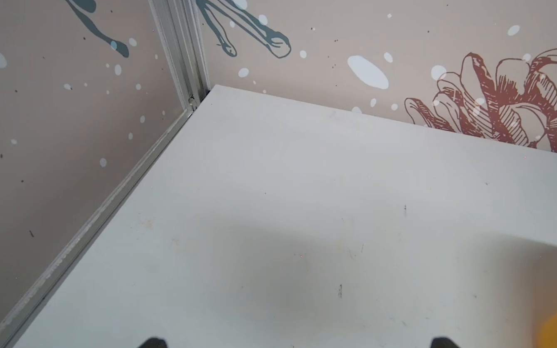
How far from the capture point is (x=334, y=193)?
313 mm

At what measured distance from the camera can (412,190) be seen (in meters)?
0.312

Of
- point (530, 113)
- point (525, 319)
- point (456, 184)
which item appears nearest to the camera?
point (525, 319)

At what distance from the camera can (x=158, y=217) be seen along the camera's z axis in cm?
29.8

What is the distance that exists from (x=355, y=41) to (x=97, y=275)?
372 mm

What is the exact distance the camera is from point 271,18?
37.9 cm

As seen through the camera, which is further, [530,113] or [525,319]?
[530,113]

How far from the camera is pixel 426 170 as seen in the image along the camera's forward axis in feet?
1.076

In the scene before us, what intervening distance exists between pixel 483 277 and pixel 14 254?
0.434m

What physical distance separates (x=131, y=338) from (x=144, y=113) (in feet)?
0.872

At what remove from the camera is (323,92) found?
1.378 feet

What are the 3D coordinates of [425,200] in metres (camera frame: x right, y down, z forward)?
(0.167, 0.029, 0.302)

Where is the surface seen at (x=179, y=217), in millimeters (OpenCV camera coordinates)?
(-100, 43, 297)

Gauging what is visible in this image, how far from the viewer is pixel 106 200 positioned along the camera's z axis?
13.94 inches

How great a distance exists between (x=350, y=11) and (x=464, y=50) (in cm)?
14.4

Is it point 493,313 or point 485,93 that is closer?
point 493,313

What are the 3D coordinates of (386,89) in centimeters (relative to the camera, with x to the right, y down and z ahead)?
(15.2, -11.0, 38.6)

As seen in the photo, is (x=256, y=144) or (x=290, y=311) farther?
(x=256, y=144)

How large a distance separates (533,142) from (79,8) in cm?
56.0

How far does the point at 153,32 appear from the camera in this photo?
1.268 feet

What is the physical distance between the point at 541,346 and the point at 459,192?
154mm

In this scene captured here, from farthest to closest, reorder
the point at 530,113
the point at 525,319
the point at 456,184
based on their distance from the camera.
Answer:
the point at 530,113, the point at 456,184, the point at 525,319

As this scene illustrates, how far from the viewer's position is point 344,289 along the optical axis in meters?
0.243
